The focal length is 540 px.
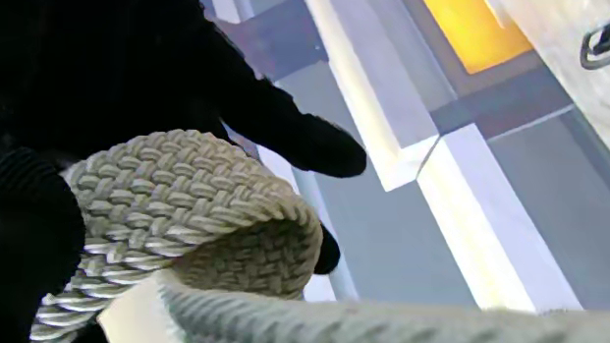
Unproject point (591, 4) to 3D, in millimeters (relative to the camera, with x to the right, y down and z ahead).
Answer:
(186, -107, 350)

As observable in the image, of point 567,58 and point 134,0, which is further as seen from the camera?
point 567,58

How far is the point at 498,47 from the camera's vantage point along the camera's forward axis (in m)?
0.532

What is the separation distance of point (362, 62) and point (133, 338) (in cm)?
35.4

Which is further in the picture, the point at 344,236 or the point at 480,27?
the point at 480,27

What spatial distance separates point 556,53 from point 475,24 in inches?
4.31

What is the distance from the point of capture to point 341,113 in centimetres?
54.5

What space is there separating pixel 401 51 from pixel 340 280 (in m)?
0.249

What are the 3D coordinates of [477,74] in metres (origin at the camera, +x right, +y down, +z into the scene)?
(0.167, -0.093, 0.522)

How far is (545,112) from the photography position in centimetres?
48.2

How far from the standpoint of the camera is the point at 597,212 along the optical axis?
1.390 feet

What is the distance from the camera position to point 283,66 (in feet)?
1.967

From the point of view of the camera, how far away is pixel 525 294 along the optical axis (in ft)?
1.333

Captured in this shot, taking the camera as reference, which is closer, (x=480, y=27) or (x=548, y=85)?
(x=548, y=85)

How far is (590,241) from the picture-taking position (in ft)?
1.358

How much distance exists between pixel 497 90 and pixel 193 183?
1.490 feet

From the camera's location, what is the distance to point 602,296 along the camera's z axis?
1.281 ft
